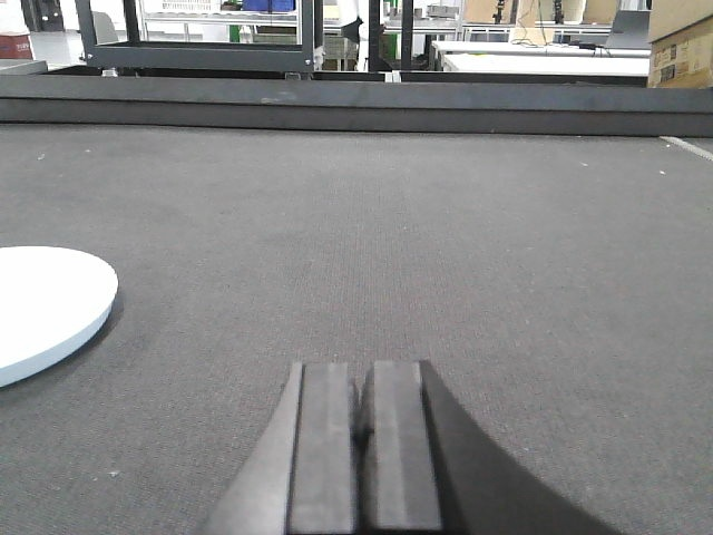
(1) Give me the range from the camera to pixel (105, 284).
Solution: It's about 17 inches away.
(2) Is pixel (580, 278) less than 50 inches away from where the picture was taken? True or false?
Solution: true
(3) Pixel (368, 164) and pixel (87, 344): which of them is farther from the lens?
Solution: Pixel (368, 164), it's more distant.
